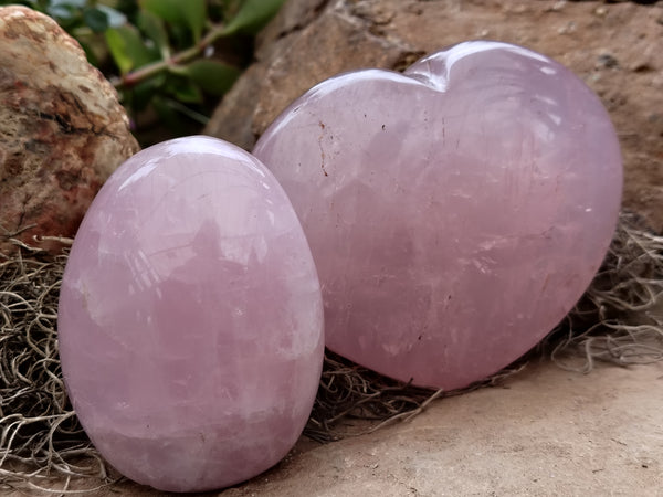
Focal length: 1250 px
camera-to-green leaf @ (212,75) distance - 55.4 cm
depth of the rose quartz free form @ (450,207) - 34.9 cm
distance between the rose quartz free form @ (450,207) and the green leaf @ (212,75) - 23.1 cm
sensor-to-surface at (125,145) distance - 39.0 cm
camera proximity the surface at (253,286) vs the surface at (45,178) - The surface at (253,286)
